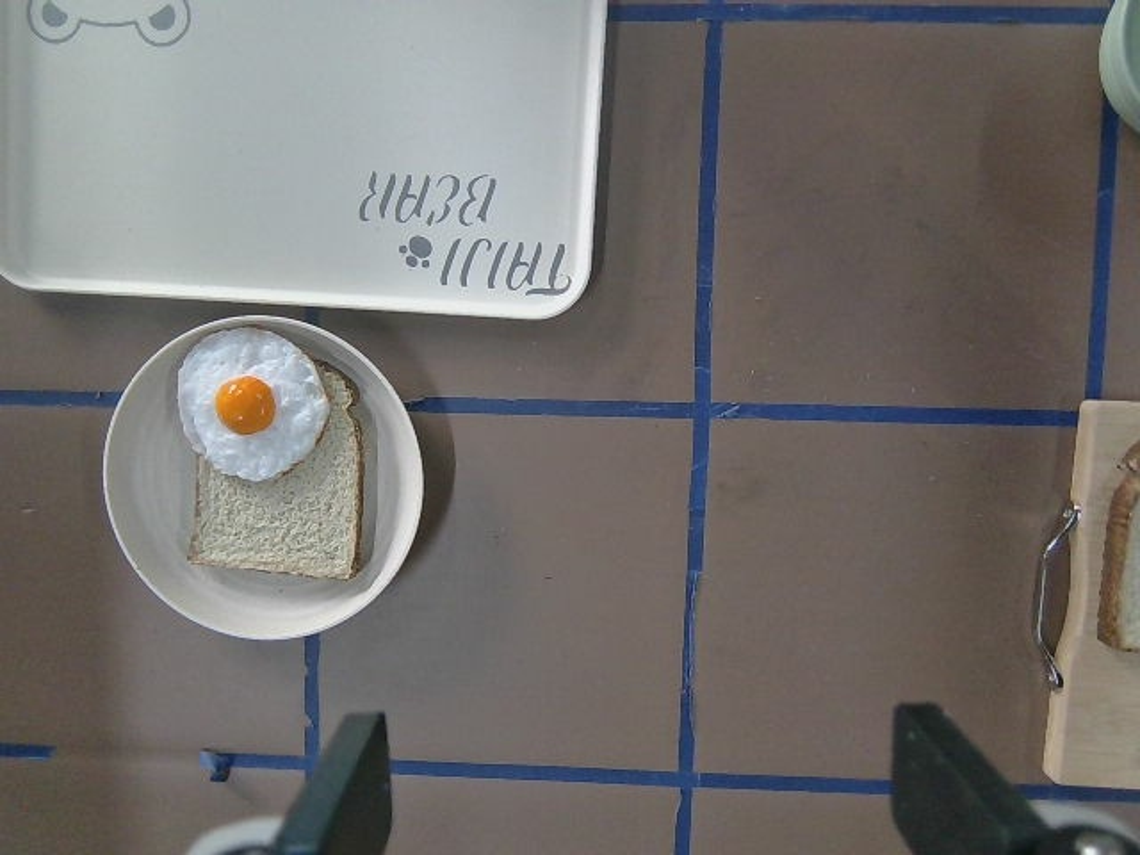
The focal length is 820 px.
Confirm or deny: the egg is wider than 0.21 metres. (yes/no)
no
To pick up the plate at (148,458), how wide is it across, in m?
0.195
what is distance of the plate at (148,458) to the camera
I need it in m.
0.514
